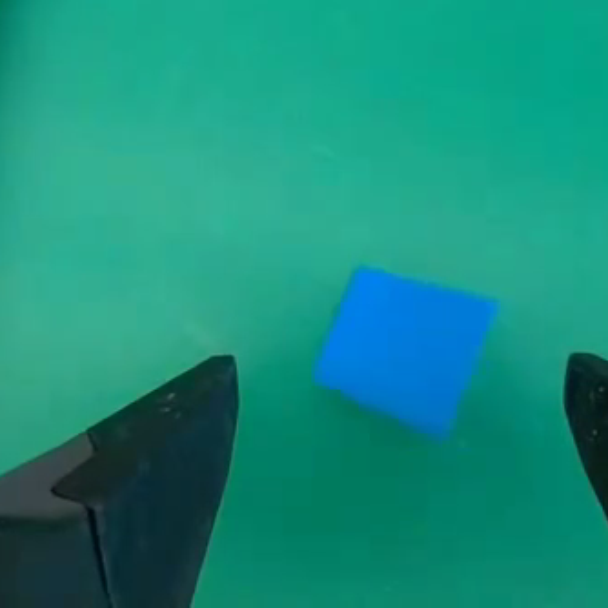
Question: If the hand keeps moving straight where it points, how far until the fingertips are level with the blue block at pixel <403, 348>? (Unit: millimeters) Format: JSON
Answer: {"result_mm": 21}

